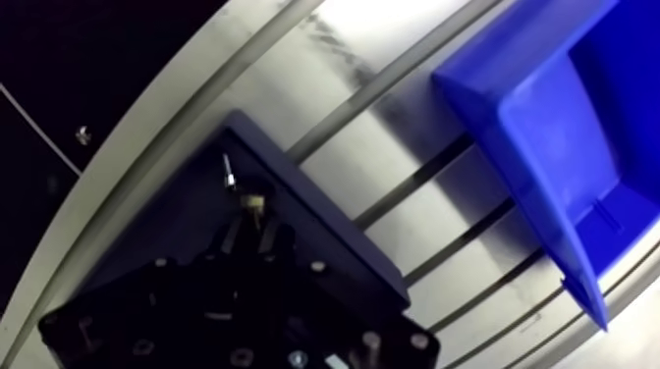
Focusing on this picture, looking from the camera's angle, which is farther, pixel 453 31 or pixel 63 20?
pixel 63 20

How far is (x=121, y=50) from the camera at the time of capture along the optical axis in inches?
37.59

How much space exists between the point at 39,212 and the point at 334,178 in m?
1.488

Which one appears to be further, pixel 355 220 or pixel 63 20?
pixel 63 20

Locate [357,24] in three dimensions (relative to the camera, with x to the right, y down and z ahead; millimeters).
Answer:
(14, -75, 152)

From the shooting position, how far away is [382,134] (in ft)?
0.576

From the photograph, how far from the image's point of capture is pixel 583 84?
0.538 feet

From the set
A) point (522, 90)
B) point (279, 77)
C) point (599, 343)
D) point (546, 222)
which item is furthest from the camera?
point (599, 343)

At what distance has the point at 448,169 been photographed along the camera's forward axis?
185 mm

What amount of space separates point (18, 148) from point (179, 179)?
4.631 ft

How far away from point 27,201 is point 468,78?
1592mm

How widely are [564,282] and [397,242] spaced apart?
0.118m

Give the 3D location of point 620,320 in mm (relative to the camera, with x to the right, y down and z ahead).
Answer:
(262, 112, 245)

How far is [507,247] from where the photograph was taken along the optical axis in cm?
20.9

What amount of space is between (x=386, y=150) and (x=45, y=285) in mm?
243

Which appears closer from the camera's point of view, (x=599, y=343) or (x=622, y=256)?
(x=622, y=256)

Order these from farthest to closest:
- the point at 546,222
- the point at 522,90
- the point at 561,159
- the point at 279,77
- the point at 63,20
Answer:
the point at 63,20 > the point at 561,159 > the point at 279,77 > the point at 546,222 > the point at 522,90

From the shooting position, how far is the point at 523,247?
8.28 inches

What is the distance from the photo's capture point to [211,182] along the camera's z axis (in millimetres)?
175

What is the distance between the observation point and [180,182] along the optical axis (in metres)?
0.174

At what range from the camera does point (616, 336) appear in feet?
0.831

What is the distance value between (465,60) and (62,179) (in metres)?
1.427

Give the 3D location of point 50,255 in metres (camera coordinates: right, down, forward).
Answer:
(-0.180, 0.040, 0.195)
